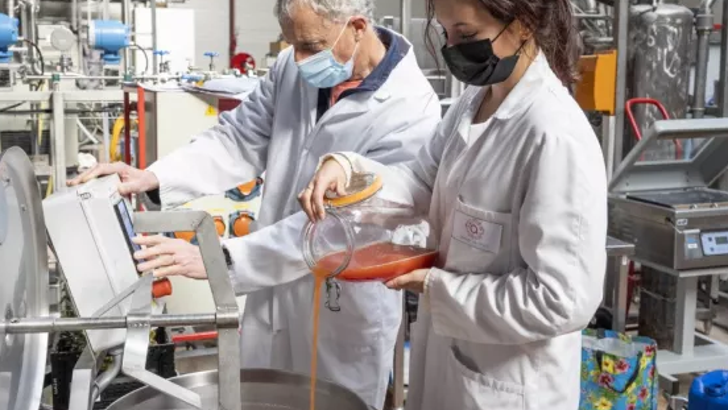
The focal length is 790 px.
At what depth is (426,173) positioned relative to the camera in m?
1.47

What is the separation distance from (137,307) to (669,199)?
2393 millimetres

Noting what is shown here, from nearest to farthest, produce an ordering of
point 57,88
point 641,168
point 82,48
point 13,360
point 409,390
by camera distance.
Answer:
1. point 13,360
2. point 409,390
3. point 641,168
4. point 57,88
5. point 82,48

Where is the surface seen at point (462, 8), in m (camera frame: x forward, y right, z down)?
(1.19, 0.15, -0.30)

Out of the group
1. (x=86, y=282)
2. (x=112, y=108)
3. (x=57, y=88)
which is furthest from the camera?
(x=112, y=108)

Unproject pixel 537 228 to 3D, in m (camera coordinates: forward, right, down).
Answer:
(1.12, 0.24, 0.03)

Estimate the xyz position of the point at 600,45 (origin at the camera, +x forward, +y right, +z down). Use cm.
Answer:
(356, 105, -71)

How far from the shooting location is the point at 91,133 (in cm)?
562

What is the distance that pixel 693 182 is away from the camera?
3122 millimetres

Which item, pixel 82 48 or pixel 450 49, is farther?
pixel 82 48

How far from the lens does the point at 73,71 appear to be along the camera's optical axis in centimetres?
480

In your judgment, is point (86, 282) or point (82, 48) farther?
point (82, 48)

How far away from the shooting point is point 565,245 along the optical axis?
3.66ft

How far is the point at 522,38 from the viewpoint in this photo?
1220 mm

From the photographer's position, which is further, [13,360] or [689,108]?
[689,108]

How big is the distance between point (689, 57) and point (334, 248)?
2984 millimetres

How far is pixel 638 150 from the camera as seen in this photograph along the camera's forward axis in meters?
2.72

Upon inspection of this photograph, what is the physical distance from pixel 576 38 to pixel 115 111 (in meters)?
3.87

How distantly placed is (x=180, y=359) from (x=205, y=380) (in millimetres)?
2286

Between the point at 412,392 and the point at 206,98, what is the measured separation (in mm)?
1979

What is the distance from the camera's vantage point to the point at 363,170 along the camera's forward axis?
1.38 metres

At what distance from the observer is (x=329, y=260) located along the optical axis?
4.32 feet

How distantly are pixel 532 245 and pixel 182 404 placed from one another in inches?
21.2
